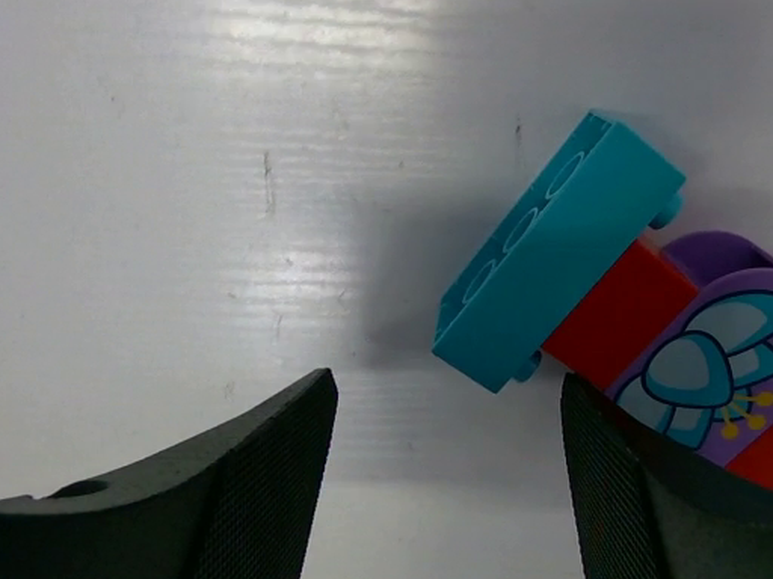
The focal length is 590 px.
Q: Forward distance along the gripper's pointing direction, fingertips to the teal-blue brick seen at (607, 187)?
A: Approx. 1.4 cm.
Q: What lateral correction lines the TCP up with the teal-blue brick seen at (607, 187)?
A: Close to 3.4 cm to the right.
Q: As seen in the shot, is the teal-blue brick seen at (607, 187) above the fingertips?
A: Yes.
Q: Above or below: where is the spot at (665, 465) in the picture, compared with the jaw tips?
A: In the picture, the spot at (665, 465) is below the jaw tips.
